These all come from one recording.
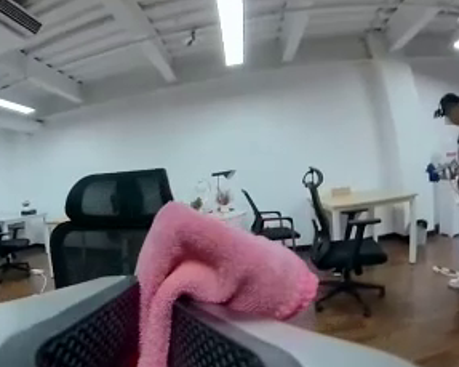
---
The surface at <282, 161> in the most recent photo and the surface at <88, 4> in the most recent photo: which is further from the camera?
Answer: The surface at <282, 161> in the most recent photo
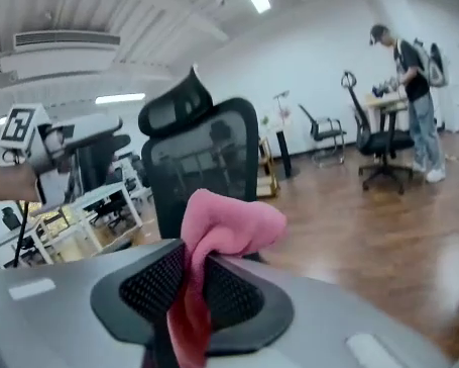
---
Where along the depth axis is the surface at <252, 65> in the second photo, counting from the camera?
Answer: 2.46 m
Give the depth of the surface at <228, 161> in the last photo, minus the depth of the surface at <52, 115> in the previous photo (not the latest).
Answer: -2.99 m
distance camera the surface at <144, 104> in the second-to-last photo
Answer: 3.41 m
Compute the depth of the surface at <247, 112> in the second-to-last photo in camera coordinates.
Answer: 3.37 m
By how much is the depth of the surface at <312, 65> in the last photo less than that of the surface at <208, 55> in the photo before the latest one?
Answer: 1.16 m
